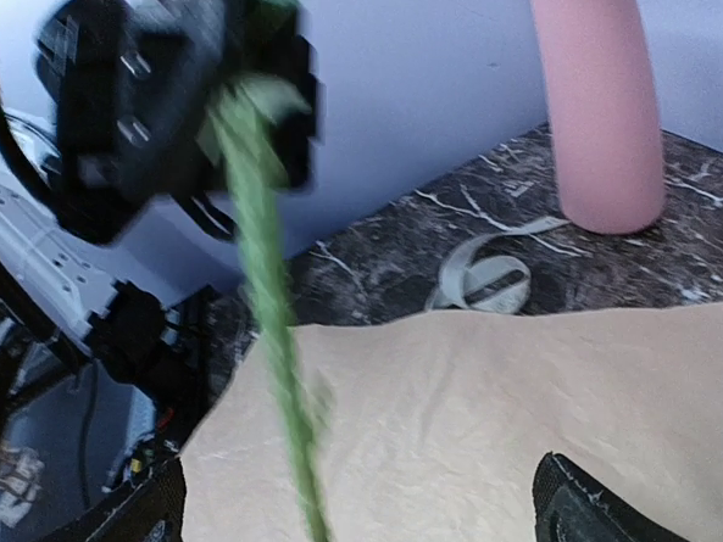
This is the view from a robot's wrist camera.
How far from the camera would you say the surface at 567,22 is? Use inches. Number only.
10.5

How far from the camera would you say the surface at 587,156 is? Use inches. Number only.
13.2

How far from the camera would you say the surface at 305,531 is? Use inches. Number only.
10.9

